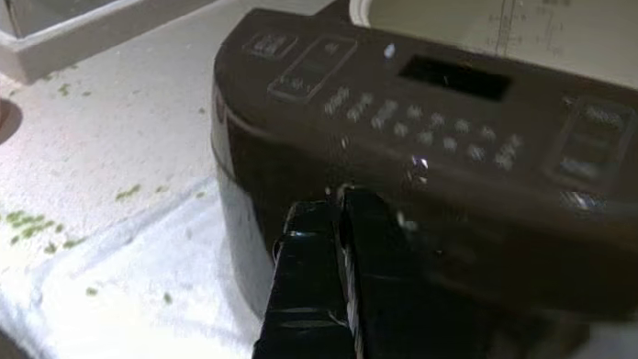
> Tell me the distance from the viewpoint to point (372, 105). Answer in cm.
Depth: 20.4cm.
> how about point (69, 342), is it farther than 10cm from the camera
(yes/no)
yes
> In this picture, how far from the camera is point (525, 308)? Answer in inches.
About 7.3in from the camera.
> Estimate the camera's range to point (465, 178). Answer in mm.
Estimated at 175mm.
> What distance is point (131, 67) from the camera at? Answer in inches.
I'd say 24.7in.
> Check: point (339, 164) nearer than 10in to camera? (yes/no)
yes
